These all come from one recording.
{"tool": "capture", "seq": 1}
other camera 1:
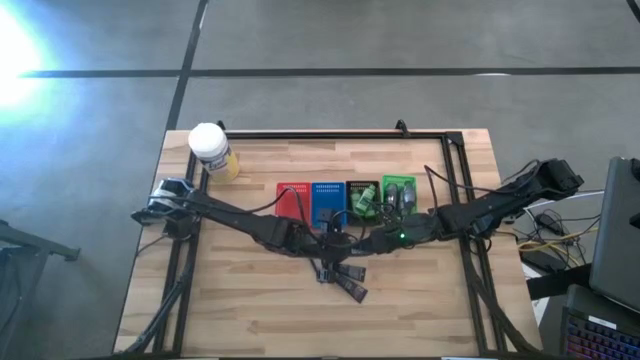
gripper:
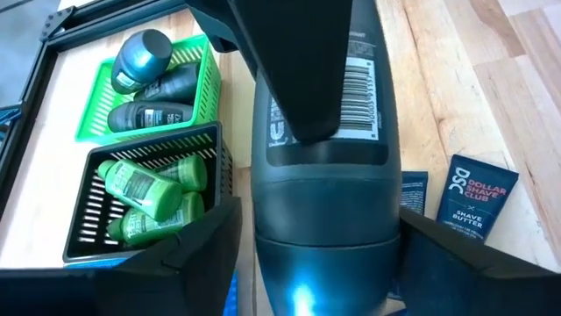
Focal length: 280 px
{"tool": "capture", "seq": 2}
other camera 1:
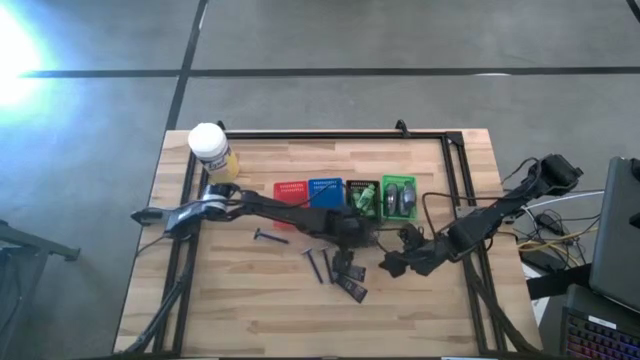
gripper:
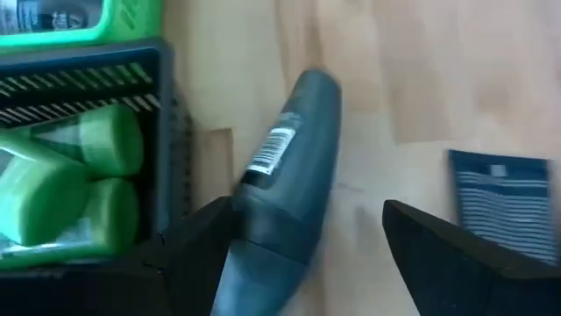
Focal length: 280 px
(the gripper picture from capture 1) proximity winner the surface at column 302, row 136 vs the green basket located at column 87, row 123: the surface at column 302, row 136
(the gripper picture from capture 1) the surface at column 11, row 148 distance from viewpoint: 41cm
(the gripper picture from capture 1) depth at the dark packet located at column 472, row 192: 21cm
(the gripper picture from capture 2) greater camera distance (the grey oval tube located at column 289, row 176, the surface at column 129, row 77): the surface at column 129, row 77
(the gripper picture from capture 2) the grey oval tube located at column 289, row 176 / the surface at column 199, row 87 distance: 8cm
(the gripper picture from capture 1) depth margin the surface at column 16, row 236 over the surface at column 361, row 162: 28cm
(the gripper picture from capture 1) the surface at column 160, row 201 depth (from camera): 24cm
